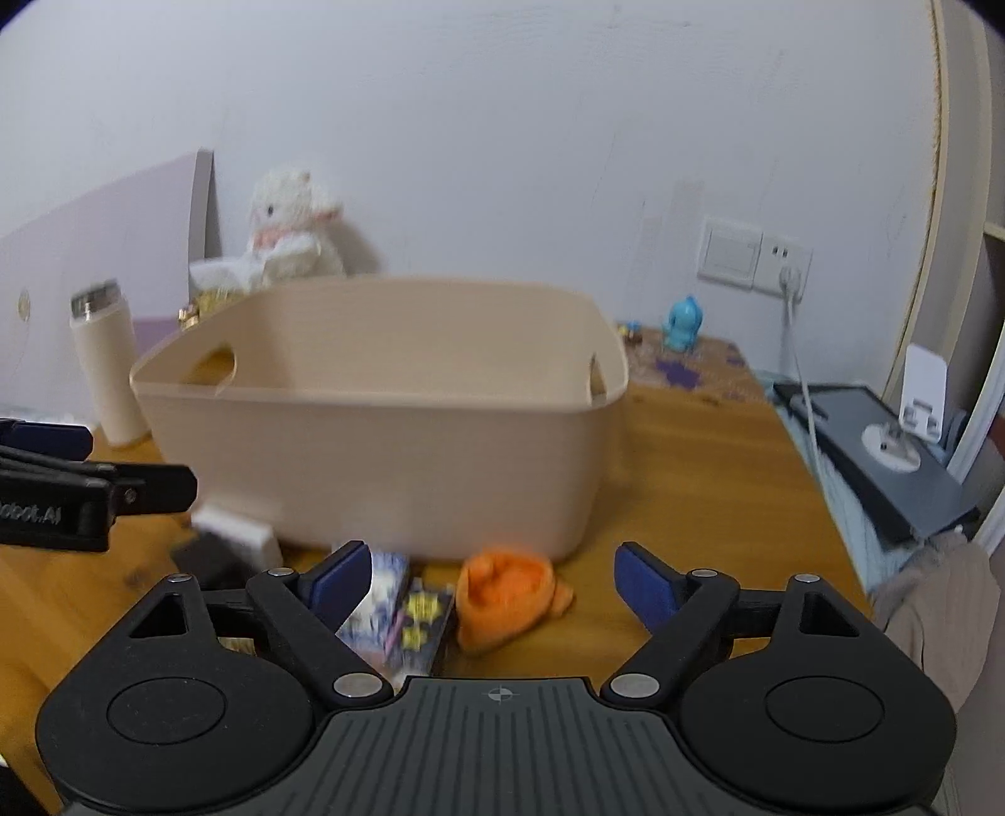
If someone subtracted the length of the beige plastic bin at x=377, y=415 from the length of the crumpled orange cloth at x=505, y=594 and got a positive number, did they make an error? yes
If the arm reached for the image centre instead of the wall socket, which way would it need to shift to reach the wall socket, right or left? right
